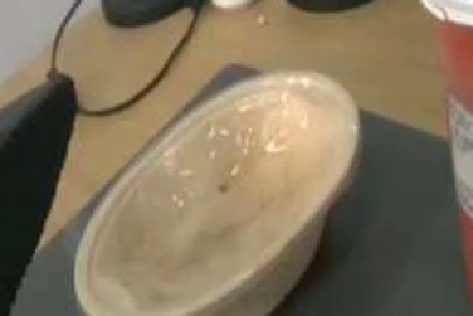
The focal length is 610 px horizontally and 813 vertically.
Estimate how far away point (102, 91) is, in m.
0.684
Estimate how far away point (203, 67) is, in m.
0.665
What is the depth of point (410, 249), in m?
0.425
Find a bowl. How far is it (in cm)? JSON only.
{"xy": [203, 234], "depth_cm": 44.8}
